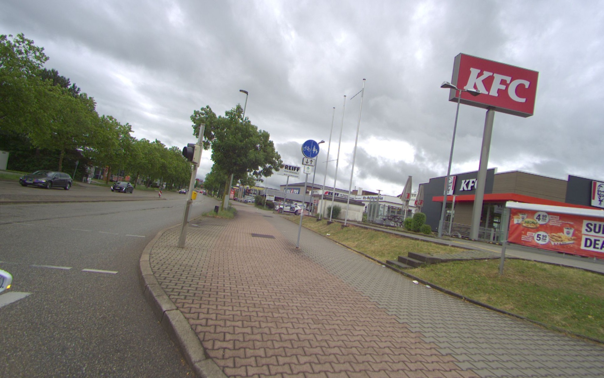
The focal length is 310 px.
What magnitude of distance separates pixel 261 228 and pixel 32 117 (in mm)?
28946

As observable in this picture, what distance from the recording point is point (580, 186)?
22879 millimetres

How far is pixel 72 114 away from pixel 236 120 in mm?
28103

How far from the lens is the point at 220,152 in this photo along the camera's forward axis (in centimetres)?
2202

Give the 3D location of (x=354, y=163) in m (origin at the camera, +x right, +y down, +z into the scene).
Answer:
(2.88, -1.88, 17.56)

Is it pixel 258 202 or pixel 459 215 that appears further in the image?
pixel 258 202

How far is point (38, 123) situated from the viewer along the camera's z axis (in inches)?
1196

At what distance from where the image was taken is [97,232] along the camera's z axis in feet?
28.1

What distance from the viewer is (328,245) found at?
12.1m

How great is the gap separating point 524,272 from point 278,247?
6622 mm

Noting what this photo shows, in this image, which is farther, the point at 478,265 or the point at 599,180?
the point at 599,180

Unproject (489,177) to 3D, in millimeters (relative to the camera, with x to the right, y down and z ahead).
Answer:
(15023, -1542, 25078)

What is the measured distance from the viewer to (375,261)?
9414 mm

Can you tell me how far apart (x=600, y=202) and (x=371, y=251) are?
22769mm

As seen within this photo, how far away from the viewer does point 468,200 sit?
2570 cm

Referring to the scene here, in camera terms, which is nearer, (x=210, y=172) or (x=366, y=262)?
(x=366, y=262)

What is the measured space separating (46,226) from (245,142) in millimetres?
14184

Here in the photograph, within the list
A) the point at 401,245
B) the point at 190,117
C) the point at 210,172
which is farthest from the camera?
the point at 210,172

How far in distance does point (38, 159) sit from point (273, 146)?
45891mm

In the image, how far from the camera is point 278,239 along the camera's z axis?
11999mm

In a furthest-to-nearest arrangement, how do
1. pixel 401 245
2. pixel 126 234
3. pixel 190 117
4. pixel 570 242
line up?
pixel 190 117 > pixel 401 245 > pixel 126 234 > pixel 570 242

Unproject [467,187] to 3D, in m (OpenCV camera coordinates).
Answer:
(14.60, -0.87, 27.55)

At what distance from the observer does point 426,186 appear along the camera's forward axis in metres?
35.2
